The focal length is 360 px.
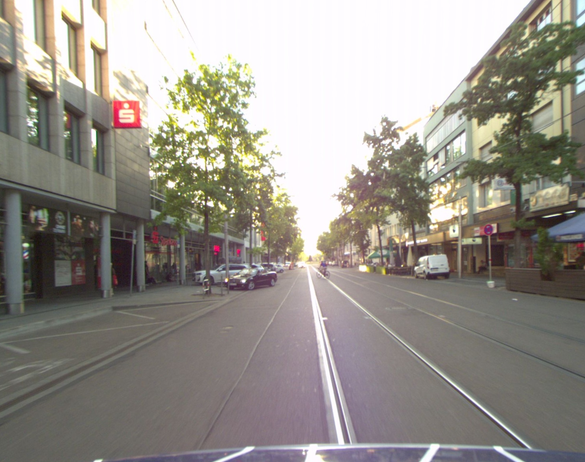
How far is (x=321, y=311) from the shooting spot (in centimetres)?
1145

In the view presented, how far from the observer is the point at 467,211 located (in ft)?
101

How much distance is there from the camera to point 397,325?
28.6ft

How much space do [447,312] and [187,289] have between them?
1661 centimetres

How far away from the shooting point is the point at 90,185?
49.9ft

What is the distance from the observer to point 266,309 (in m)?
13.0

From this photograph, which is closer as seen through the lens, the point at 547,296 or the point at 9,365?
the point at 9,365

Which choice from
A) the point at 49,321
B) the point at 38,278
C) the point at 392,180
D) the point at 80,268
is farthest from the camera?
the point at 392,180

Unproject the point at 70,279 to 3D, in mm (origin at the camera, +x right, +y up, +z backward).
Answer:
(-11017, -2535, -18606)

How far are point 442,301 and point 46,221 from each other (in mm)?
14560

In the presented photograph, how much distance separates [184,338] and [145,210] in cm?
1321

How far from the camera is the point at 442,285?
68.4 feet

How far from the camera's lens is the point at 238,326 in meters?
9.57

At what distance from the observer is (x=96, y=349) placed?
756 cm

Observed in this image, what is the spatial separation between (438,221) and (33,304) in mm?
34771

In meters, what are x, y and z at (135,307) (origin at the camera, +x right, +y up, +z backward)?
(-5.68, -2.86, -13.36)

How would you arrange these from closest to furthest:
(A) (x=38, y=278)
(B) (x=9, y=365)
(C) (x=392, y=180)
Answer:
(B) (x=9, y=365) → (A) (x=38, y=278) → (C) (x=392, y=180)

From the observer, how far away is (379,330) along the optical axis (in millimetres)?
8224

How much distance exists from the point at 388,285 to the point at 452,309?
35.2 ft

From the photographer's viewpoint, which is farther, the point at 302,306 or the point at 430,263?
the point at 430,263

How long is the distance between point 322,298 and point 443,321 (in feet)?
21.6

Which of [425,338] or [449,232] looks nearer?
[425,338]

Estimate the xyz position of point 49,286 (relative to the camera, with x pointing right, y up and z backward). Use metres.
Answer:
(-11.10, -2.63, -17.12)
